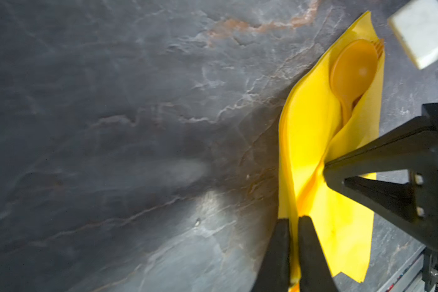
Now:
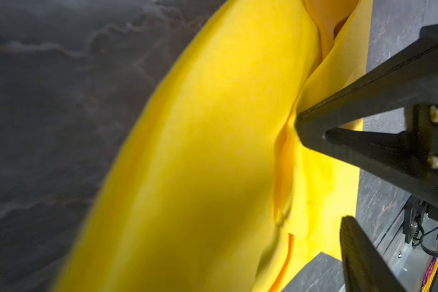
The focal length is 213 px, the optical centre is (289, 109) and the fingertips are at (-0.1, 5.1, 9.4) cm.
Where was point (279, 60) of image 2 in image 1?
[312, 127]
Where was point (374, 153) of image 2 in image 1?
[380, 198]
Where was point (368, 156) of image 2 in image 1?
[374, 201]
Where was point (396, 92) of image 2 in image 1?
[389, 160]
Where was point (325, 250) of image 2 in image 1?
[344, 271]
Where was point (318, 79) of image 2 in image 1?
[340, 139]
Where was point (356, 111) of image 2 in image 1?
[365, 168]
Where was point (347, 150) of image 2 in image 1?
[360, 194]
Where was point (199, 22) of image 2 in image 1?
[267, 100]
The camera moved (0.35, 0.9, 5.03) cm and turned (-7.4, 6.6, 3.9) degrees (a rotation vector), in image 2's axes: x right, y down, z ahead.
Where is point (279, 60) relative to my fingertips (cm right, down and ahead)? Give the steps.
Same point in image 1: (312, 127)
Lens distortion: small, but non-square pixels can throw off triangulation
Depth by eye ≈ 10.2 cm
Right of the camera = (x − centre x) × depth ÷ focal length = (279 − 289) × 10.2 ÷ 213 = -0.5 cm
Down from the camera = (y − centre y) × depth ÷ focal length = (60 − 109) × 10.2 ÷ 213 = -2.3 cm
Offset = (right, down, depth) − fingertips = (-0.5, -2.3, 10.2) − (-0.1, 5.1, 9.4) = (-0.4, -7.4, 0.8) cm
Would closing now pinch that exact spot? no
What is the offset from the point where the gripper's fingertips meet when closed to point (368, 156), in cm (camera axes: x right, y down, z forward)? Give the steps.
Same point in image 1: (374, 201)
Lens distortion: small
Corrected for the turn = (374, 201) rotated by (7.4, -6.6, -3.9) degrees = (348, 163)
Parallax in x = 348 − 368 = -20 px
Pixels from centre = 348 − 289 = 59 px
Depth = (focal length × move right − pixels from centre × move ahead) ÷ parallax = (213 × 0.35 − 59 × 5.03) ÷ (-20) = (74.55 − 296.77) ÷ (-20) = -222.22 ÷ (-20) = 11.1 cm
Right of the camera ≈ 4.1 cm
Down from the camera ≈ 2.3 cm
Offset = (right, down, depth) − fingertips = (4.1, 2.3, 11.1) − (-0.1, 5.1, 9.4) = (4.2, -2.8, 1.7) cm
Would closing now pinch that exact spot? no
